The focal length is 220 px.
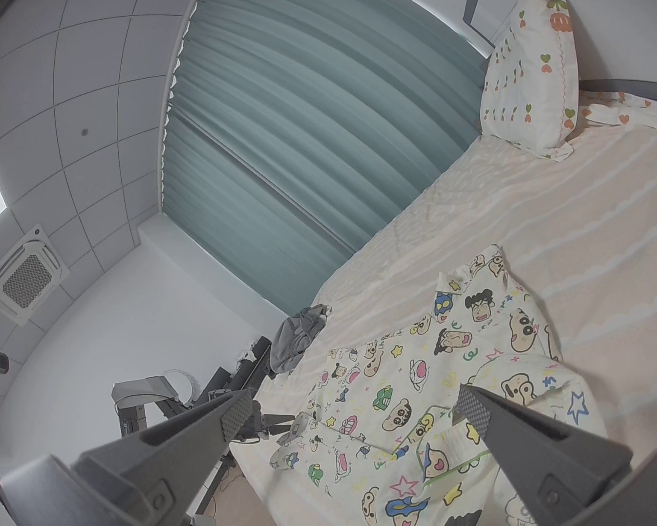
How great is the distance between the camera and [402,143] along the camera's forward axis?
4.298 feet

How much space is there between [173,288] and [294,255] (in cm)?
175.5

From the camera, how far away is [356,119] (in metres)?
1.338

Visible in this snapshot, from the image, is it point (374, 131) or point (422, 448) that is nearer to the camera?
point (422, 448)

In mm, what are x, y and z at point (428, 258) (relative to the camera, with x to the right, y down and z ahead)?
(259, -13, 542)

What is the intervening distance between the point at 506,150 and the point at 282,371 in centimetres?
117.8

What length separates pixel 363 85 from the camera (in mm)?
1191

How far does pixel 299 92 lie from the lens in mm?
1357

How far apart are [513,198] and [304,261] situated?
201.5 centimetres

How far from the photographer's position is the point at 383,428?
0.263 m

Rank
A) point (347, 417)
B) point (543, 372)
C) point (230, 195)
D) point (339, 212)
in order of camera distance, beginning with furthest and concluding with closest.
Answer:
point (230, 195) > point (339, 212) > point (347, 417) > point (543, 372)

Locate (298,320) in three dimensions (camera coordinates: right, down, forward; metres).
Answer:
(-0.151, 0.282, 1.071)

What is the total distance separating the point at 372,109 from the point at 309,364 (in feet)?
4.914

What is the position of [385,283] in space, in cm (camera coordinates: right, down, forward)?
(18.1, 6.5, 68.4)

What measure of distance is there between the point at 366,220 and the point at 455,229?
1.254 m

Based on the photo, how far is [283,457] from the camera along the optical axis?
0.401 metres

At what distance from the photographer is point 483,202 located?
45.9cm

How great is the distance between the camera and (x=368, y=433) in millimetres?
283

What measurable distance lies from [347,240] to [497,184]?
4.932 feet

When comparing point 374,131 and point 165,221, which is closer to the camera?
point 374,131

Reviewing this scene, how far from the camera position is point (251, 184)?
1.968 m

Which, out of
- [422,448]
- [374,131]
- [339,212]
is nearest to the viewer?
[422,448]

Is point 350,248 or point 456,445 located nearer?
point 456,445
